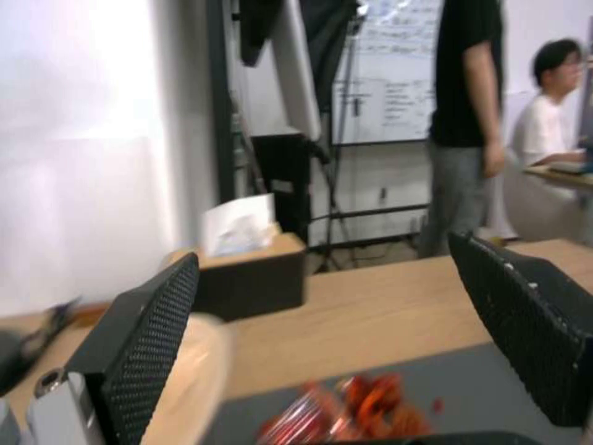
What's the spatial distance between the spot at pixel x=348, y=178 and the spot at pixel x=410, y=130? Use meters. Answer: 0.58 m
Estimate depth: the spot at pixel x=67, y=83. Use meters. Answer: 0.45 m
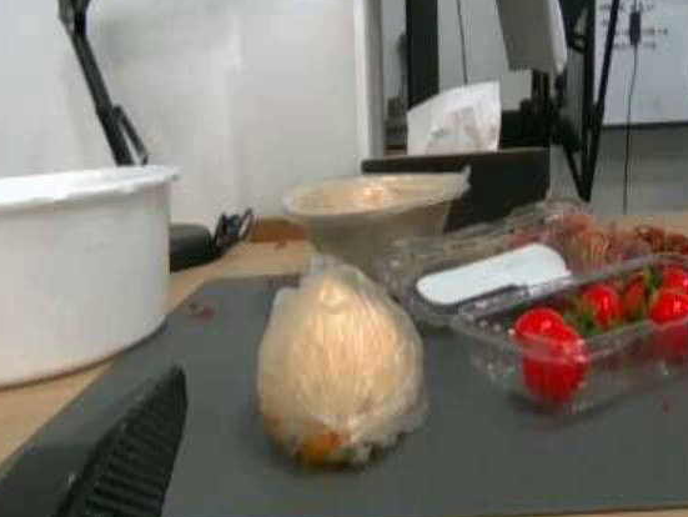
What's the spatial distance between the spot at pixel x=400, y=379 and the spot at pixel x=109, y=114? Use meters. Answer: 0.58 m
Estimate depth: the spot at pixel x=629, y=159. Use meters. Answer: 2.68 m
